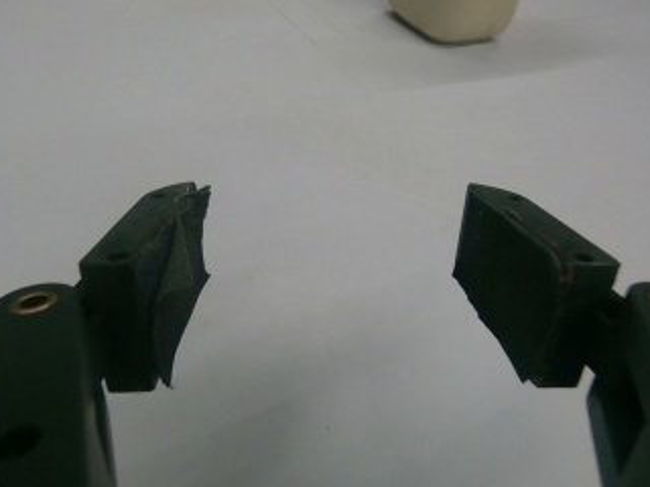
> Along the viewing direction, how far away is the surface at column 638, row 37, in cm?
That's 42.6 centimetres.
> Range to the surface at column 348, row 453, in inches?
About 4.9 inches from the camera.
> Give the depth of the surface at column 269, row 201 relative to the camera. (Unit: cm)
Estimated at 19.1 centimetres.
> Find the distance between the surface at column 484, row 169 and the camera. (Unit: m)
0.234 metres from the camera.
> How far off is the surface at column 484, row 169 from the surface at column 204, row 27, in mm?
roughly 208 millimetres
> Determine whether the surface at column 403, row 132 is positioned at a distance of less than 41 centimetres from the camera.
yes
